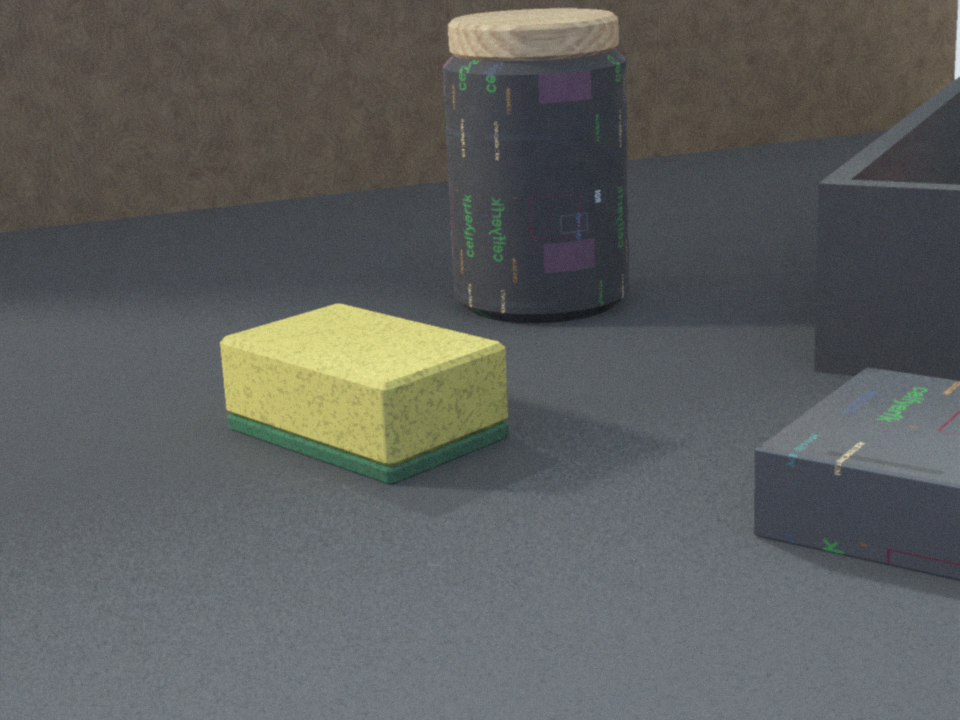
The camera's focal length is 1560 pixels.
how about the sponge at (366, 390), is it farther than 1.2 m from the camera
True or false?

False.

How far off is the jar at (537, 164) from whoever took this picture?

0.667 m.

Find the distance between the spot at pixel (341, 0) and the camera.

0.958 m.

